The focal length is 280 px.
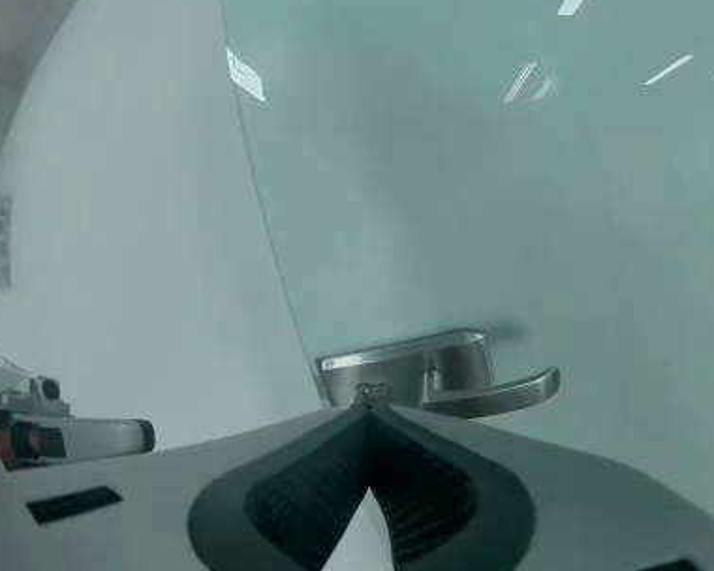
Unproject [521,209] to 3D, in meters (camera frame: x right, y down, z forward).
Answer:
(0.165, -0.074, 0.252)

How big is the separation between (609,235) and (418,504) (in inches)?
11.85

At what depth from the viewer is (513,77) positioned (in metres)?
0.23

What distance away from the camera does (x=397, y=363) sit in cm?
28.4

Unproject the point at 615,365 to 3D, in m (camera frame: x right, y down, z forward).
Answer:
(0.272, 0.091, 0.234)

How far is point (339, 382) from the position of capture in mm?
304

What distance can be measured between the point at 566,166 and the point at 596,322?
16.3cm

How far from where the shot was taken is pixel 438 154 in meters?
0.27

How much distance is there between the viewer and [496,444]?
0.228 feet

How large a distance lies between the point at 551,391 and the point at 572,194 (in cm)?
19.1

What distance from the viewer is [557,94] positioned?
8.68 inches

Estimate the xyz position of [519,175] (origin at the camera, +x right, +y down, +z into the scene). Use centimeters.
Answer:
(16.4, -10.9, 24.8)

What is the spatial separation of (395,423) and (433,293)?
21.0 centimetres

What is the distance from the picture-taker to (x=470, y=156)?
260 millimetres

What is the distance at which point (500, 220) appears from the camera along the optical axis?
26.0 centimetres

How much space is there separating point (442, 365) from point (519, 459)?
21.9 centimetres

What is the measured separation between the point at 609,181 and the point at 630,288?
0.11m

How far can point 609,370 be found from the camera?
237 millimetres
